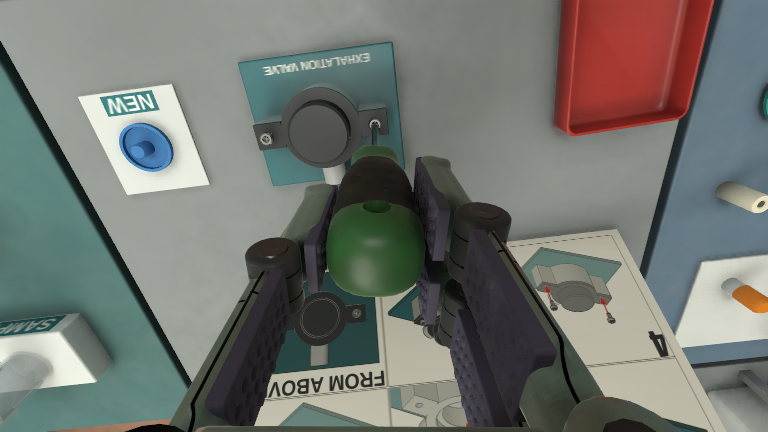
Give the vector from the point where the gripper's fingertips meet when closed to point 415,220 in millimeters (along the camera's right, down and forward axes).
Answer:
(13, -2, -24)

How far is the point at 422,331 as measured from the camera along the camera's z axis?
1.142 ft

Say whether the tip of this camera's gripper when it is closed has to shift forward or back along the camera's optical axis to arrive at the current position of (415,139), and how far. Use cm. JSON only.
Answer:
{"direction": "forward", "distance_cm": 21.3}

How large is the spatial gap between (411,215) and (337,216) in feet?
0.076

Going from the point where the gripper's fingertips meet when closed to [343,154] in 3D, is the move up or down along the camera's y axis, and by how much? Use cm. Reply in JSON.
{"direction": "up", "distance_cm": 5.8}

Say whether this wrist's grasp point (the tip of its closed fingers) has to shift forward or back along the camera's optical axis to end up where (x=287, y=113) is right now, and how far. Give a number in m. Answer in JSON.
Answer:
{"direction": "forward", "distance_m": 0.153}

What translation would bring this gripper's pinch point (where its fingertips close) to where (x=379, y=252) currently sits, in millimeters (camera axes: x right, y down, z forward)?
(2, 7, -31)

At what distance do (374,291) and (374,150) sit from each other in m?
0.089

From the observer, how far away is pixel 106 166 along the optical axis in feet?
1.140

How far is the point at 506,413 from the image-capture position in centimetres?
7.0

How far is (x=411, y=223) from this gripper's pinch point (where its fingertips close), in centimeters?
3.0

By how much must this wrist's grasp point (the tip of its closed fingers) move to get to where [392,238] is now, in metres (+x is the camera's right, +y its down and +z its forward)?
(0.006, 0.003, -0.032)

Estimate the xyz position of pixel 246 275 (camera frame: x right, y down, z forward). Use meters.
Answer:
(-0.167, 0.072, 0.412)

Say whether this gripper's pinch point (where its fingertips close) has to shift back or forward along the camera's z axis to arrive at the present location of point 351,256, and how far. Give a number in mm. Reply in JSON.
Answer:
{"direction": "back", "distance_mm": 30}

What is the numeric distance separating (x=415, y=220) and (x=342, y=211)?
0.023m

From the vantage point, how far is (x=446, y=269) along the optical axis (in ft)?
0.368

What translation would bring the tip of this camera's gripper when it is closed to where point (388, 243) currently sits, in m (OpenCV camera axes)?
(0.005, 0.004, -0.032)

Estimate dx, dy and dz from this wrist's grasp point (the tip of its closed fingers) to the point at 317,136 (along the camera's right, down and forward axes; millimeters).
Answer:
(-50, -68, 144)

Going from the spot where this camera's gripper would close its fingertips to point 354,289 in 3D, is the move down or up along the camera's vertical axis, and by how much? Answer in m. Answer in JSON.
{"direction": "down", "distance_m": 0.020}

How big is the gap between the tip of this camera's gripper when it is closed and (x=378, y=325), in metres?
0.251
